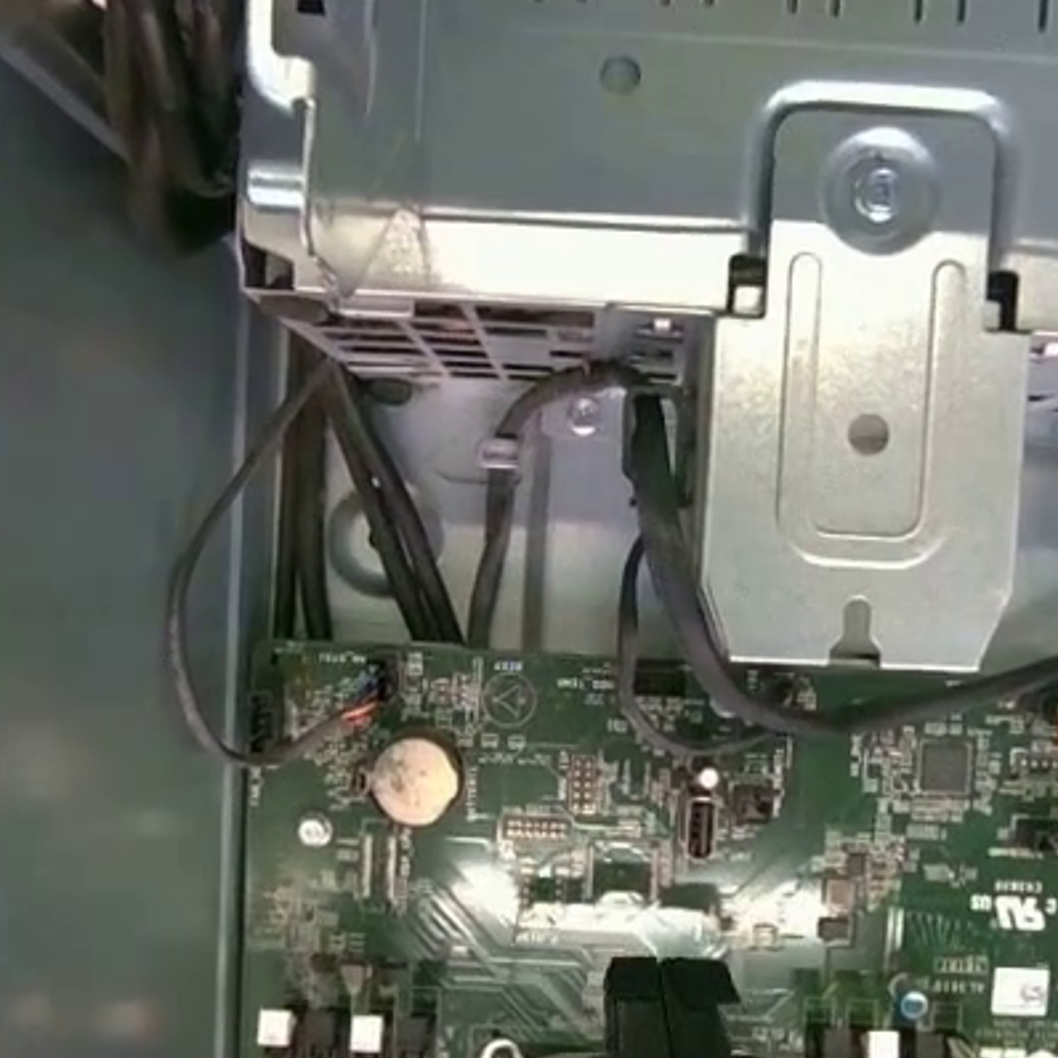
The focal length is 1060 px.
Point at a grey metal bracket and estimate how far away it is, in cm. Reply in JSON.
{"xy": [859, 437], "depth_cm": 16.1}
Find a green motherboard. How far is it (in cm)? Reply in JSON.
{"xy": [931, 883], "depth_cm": 24.9}
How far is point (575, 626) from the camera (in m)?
0.259
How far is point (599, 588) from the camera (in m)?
0.258
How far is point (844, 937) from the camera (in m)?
0.248
